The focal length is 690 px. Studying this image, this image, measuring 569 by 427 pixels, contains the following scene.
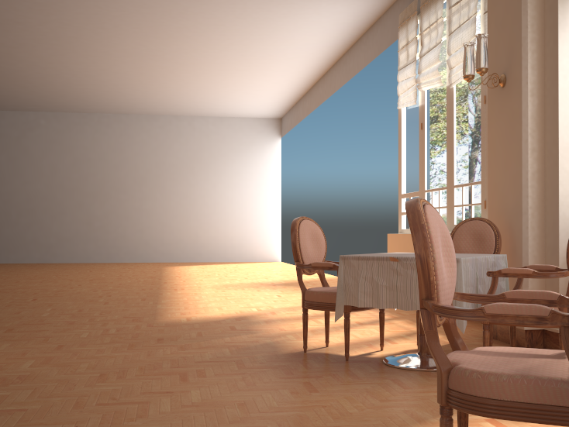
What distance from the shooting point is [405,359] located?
4221 mm

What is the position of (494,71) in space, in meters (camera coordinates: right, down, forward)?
(1.61, -1.09, 5.30)

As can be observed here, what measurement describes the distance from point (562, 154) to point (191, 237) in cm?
1475

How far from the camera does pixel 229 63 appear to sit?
42.7ft

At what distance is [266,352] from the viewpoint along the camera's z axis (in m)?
4.64

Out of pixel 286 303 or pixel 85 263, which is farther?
pixel 85 263

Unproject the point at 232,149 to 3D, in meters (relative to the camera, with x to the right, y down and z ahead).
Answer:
(-1.44, -1.77, 18.97)

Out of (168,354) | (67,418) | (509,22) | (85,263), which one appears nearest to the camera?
(67,418)

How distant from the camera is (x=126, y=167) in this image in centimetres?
1849

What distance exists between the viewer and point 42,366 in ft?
13.7

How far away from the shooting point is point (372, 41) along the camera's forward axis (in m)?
10.6

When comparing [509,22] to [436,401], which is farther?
[509,22]

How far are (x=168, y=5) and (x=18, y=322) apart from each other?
531cm

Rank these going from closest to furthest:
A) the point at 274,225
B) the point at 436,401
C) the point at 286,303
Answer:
the point at 436,401 → the point at 286,303 → the point at 274,225

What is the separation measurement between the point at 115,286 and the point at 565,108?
7.45 metres

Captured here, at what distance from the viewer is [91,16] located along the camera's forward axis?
10177mm

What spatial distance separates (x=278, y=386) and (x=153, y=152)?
51.2 ft

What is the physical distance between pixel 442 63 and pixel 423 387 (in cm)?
489

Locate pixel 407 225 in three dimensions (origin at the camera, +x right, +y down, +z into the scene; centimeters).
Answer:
(156, 16, 871)

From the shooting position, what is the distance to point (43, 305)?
762cm

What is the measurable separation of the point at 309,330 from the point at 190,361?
160cm

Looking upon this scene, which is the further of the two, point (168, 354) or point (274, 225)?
point (274, 225)

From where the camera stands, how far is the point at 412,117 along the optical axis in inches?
336
